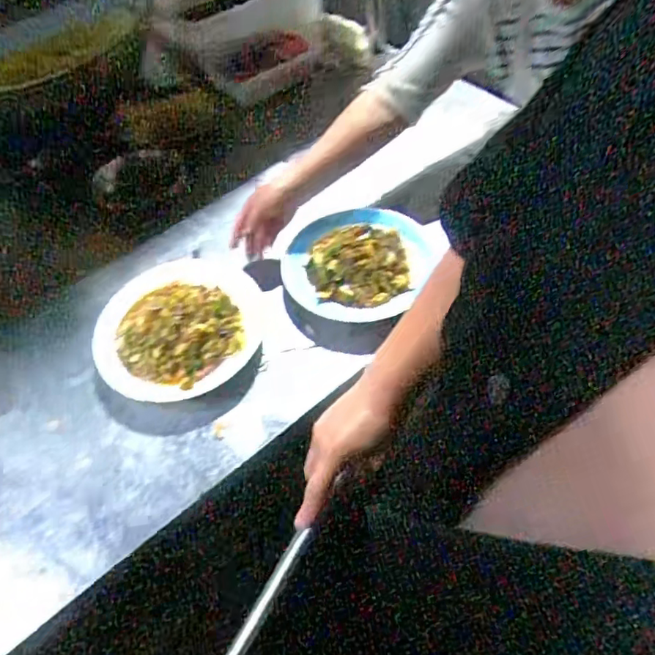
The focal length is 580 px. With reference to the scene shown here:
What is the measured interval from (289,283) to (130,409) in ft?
0.996

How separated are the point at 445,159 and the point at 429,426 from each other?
2.144 feet

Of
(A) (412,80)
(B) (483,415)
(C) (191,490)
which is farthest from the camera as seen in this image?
(A) (412,80)

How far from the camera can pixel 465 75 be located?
995 mm

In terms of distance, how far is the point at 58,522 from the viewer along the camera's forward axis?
0.766 m

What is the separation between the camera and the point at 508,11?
0.911m

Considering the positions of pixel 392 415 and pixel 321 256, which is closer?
pixel 392 415

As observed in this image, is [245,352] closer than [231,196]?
Yes

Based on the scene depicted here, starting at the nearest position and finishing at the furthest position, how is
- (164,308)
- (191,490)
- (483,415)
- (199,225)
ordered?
(483,415)
(191,490)
(164,308)
(199,225)

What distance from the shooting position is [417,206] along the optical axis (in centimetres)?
110.7

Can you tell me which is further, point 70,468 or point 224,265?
point 224,265

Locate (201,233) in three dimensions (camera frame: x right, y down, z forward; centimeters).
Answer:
(-22.5, -16.8, 103.0)

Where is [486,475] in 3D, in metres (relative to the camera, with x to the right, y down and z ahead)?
(0.158, 0.146, 0.573)

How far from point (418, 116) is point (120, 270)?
22.73 inches

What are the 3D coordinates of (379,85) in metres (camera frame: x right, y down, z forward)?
(0.083, -0.388, 0.926)

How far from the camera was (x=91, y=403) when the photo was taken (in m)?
0.842

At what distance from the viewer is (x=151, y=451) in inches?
31.42

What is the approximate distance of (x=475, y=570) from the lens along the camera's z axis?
572mm

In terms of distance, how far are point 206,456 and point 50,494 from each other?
0.725ft

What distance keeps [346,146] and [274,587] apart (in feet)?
2.316

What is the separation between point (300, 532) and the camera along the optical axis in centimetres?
59.4

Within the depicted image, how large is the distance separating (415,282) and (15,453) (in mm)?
636

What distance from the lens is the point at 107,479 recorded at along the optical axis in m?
0.788
